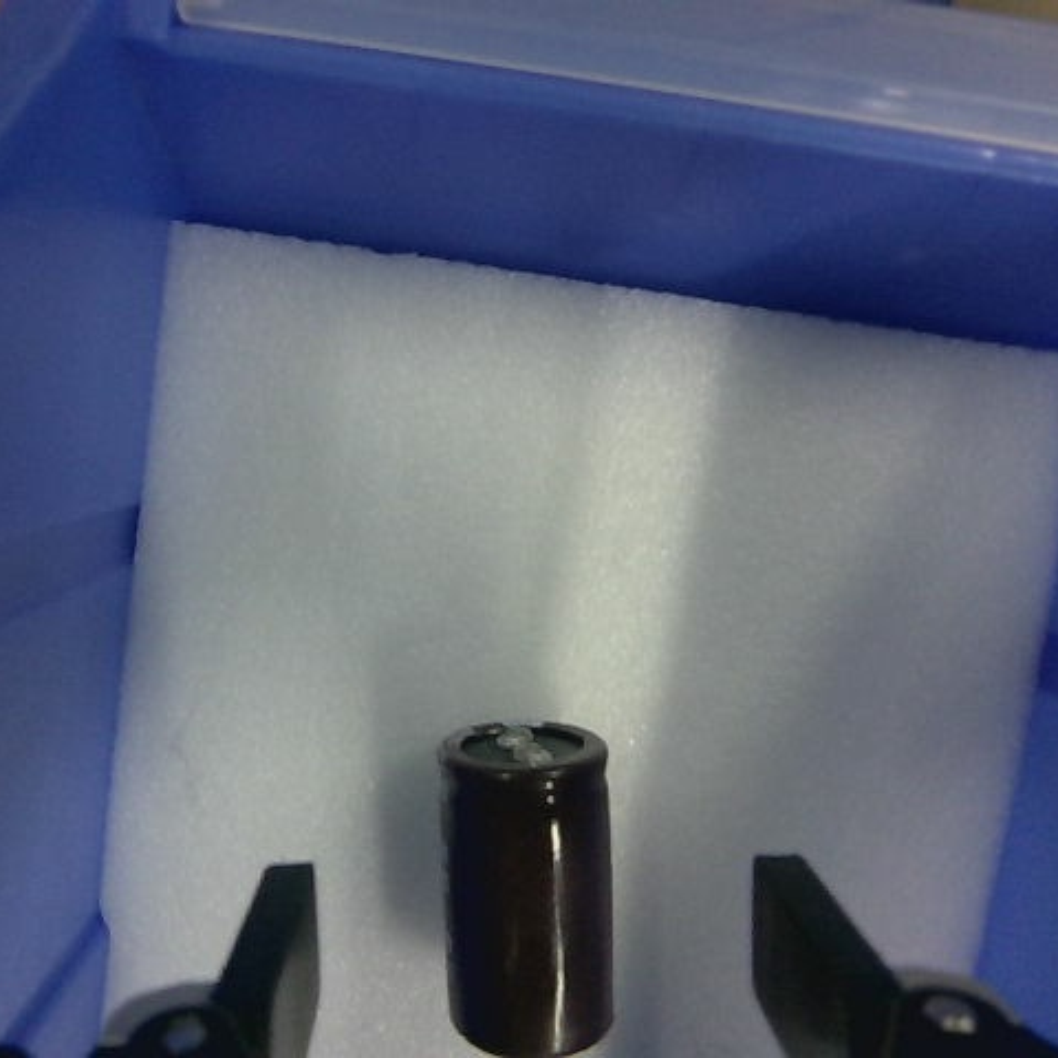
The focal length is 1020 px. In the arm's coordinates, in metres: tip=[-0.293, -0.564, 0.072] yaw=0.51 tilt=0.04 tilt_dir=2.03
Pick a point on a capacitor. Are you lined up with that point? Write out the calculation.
Capacitor: pixel (525, 915)
Where the gripper would land: (523, 858)
Gap right in the image ~ 0.000 m
Gap up in the image ~ -0.010 m
Image right, in the arm's axes = (cos(yaw), sin(yaw)) = (cos(0.51), sin(0.51)) = (0.873, 0.488)
Image up, in the arm's axes = (-sin(yaw), cos(yaw)) = (-0.488, 0.873)
Move = gap right * image right + gap up * image up = 0.000 * (0.873, 0.488) + (-0.010) * (-0.488, 0.873) = (0.005, -0.009) m
Target = tip + move = (-0.293, -0.564) + (0.005, -0.009) = (-0.288, -0.573) m
Length of the move = sqrt(0.005**2 + (-0.009)**2) = 0.010 m
Lined up (within 0.02 m)? 0.010 < 0.02, so yes
